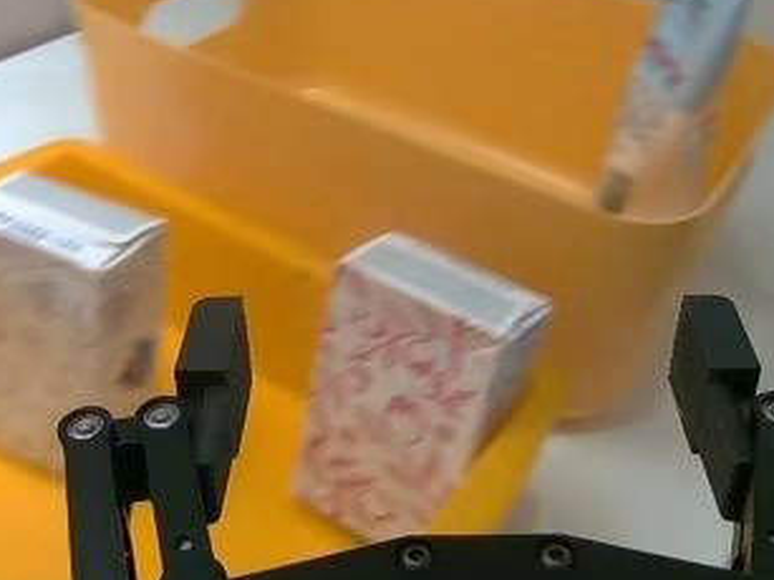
The distance between the lens and the box @ x=412, y=409 is 310 mm.
In reality, the box @ x=412, y=409 is 61 mm wide.
